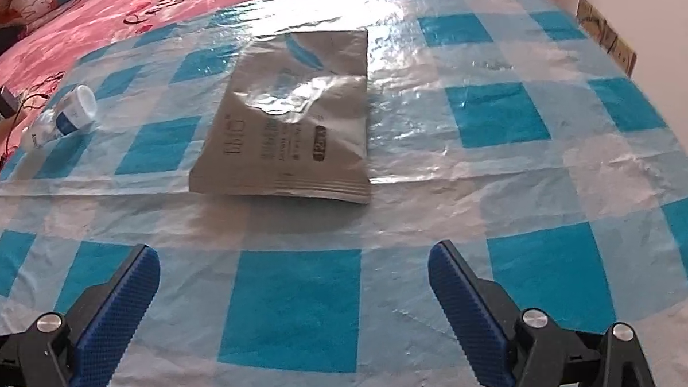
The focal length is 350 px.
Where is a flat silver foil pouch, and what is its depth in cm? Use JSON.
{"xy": [289, 127], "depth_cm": 18.2}
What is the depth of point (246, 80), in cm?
20.4
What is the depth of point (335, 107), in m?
0.195
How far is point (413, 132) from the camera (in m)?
0.193
